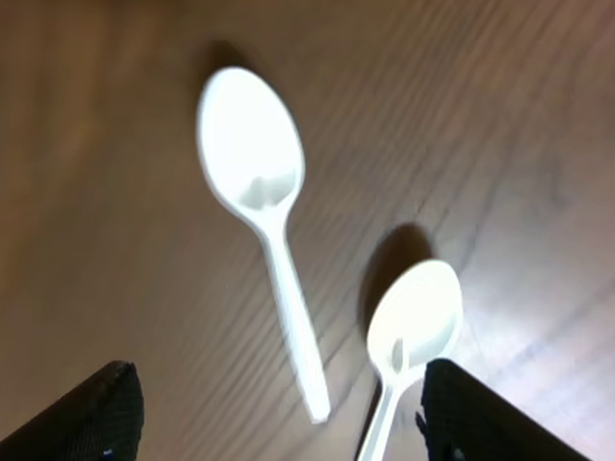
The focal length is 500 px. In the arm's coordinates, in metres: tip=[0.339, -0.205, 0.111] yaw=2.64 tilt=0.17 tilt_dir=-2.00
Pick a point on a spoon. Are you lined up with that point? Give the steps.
Spoon: at (251, 155)
Spot straight below the gripper: (278, 229)
Gap right in the image ≈ -0.010 m
Gap up in the image ≈ 0.031 m
Image right, in the arm's axes = (cos(yaw), sin(yaw)) = (cos(2.64), sin(2.64)) = (-0.877, 0.481)
Image up, in the arm's axes = (-sin(yaw), cos(yaw)) = (-0.481, -0.877)
Move = gap right × image right + gap up × image up = -0.010 × (-0.877, 0.481) + 0.031 × (-0.481, -0.877) = (-0.006, -0.032) m
New position = tip + move = (0.339, -0.205) + (-0.006, -0.032) = (0.333, -0.237) m
Length of the move = √((-0.006)² + (-0.032)²) = 0.033 m
Lined up (within 0.02 m)? 0.033 ≥ 0.02, so no
